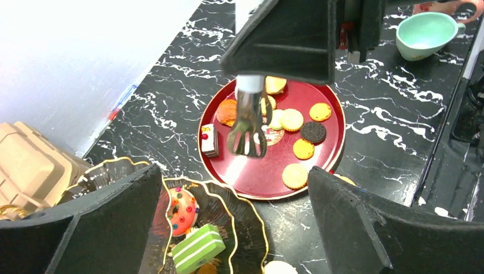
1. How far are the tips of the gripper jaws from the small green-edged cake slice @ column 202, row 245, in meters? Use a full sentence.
From the end effector fingertips to the small green-edged cake slice @ column 202, row 245 it is 0.210 meters.
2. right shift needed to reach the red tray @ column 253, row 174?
Yes
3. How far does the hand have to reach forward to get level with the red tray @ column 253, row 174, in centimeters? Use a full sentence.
The fingertips would draw even with the red tray @ column 253, row 174 after a forward move of 18.0 centimeters.
